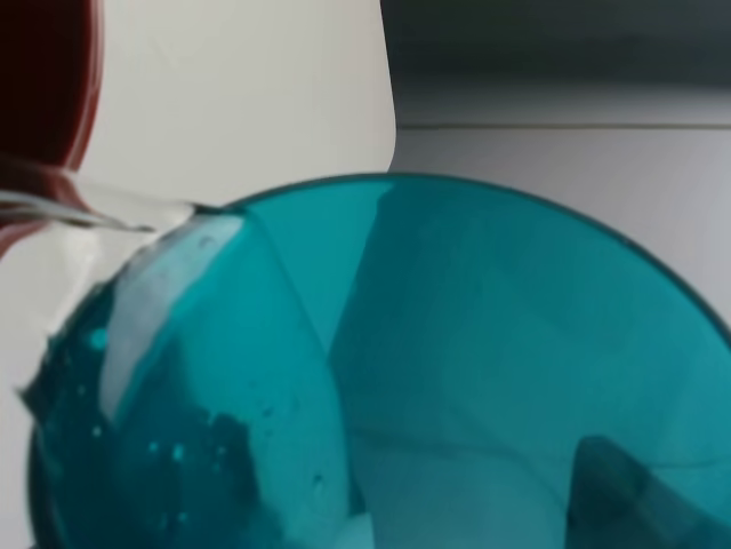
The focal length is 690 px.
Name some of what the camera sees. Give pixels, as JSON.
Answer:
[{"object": "teal cup", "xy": [376, 378]}, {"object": "red cup", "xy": [46, 103]}]

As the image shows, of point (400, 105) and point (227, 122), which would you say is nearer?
point (227, 122)

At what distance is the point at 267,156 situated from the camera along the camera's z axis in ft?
1.170

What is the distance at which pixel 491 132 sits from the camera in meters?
0.735

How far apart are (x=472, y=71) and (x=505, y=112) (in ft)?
0.247

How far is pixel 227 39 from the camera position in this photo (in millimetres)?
310

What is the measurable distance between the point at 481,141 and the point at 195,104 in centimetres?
48.7

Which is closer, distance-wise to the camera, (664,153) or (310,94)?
(310,94)

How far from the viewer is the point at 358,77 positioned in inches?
18.99

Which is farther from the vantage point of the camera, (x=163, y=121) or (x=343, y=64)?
(x=343, y=64)

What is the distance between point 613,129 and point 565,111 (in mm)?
53

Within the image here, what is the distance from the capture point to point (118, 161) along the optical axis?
246 mm

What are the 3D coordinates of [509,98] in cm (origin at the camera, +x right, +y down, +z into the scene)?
(15.3, -19.1, 75.2)

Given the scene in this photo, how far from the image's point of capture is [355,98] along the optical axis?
0.481 meters

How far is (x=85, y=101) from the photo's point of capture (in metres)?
0.099

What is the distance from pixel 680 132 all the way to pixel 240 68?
519mm

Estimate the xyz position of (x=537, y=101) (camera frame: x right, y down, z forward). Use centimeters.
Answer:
(18.0, -18.6, 74.3)

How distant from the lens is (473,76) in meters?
0.782
